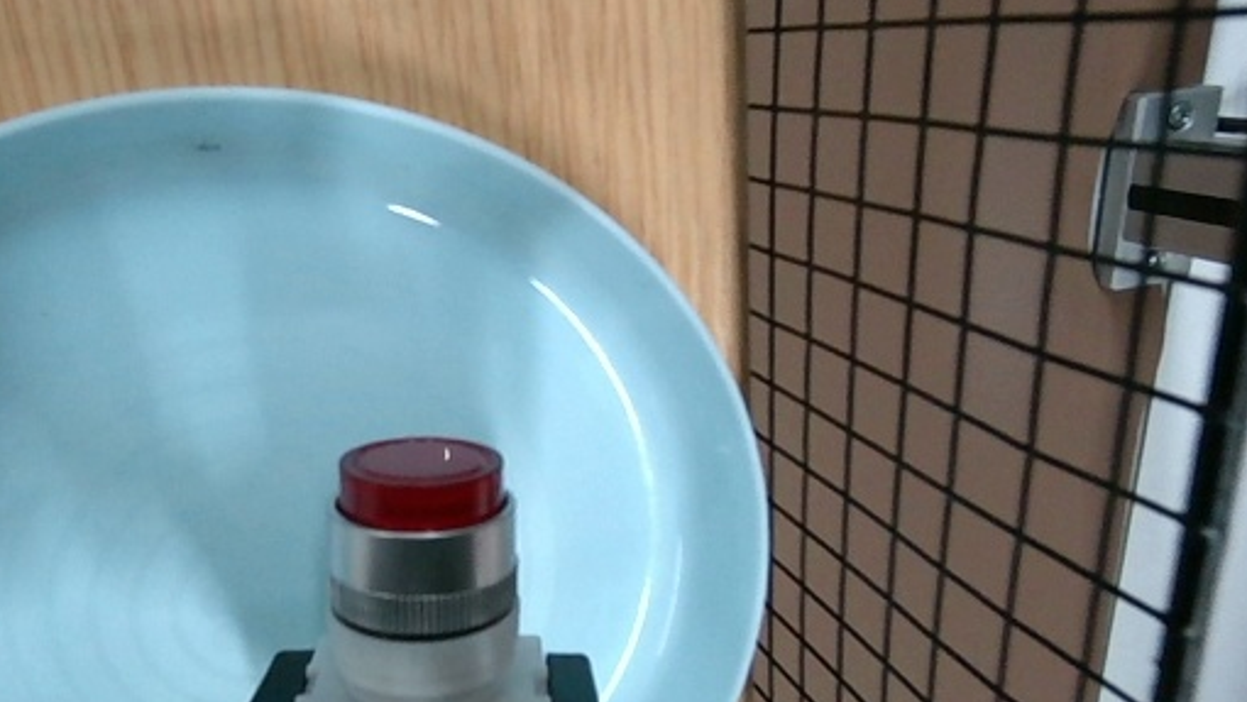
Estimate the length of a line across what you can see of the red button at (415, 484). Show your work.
Actual span ~ 2.2 cm
Edge pixels: (341, 484), (502, 484)
Span in pixels = 502 - 341 = 161 px
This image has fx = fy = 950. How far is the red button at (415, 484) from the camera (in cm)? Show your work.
Depth = focal length * actual span / span in pixels = 950 * 2.2 / 161 = 13.0 cm
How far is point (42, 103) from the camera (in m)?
0.143
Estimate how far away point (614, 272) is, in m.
0.158
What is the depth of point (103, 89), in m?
0.144
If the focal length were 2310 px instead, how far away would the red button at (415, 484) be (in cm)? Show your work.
Depth = focal length * actual span / span in pixels = 2310 * 2.2 / 161 = 31.6 cm
